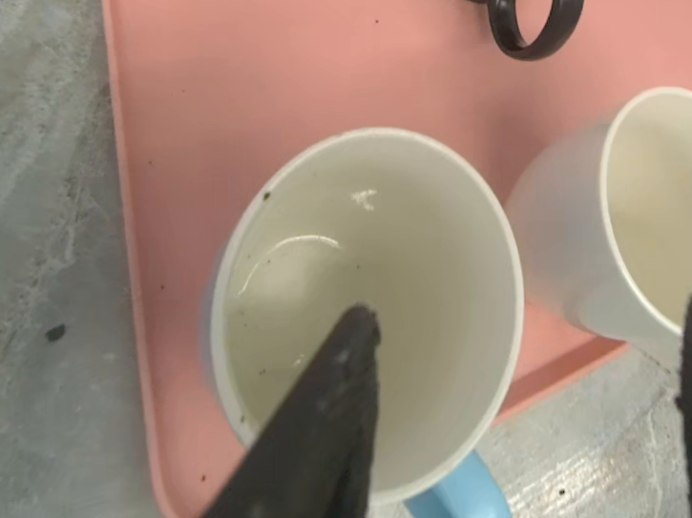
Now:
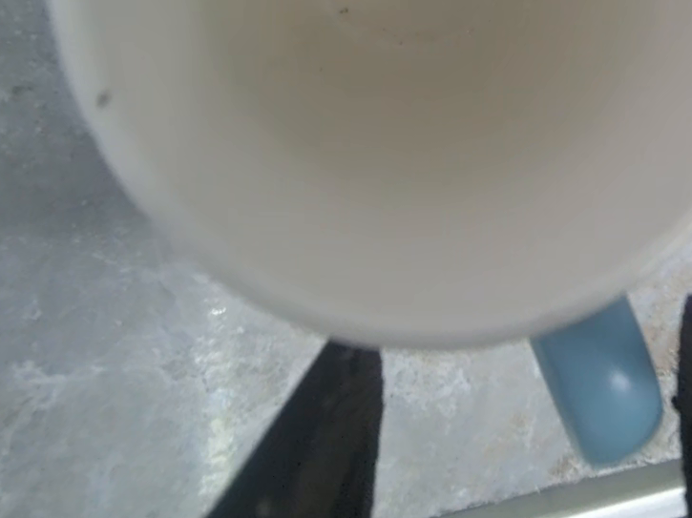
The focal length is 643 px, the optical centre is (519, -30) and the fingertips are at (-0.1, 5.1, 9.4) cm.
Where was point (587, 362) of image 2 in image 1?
[460, 492]
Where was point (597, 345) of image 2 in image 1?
[466, 481]
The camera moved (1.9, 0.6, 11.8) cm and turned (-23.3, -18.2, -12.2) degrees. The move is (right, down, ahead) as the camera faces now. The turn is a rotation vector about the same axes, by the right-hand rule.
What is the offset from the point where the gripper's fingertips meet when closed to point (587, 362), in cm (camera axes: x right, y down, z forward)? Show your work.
In image 1: (460, 492)
Lens distortion: small, but non-square pixels can throw off triangulation
Estimated depth ≈ 8.9 cm
Right of the camera ≈ 0.9 cm
Down from the camera ≈ 5.1 cm
Offset = (right, down, depth) - fingertips = (0.9, 5.1, 8.9) - (-0.1, 5.1, 9.4) = (1.0, 0.0, -0.5) cm
Between the fingers? yes
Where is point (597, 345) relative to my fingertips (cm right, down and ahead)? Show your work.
In image 1: (466, 481)
Lens distortion: small, but non-square pixels can throw off triangulation
Estimated depth ≈ 8.9 cm
Right of the camera ≈ 1.1 cm
Down from the camera ≈ 4.9 cm
Offset = (right, down, depth) - fingertips = (1.1, 4.9, 8.9) - (-0.1, 5.1, 9.4) = (1.2, -0.2, -0.5) cm
Between the fingers? yes
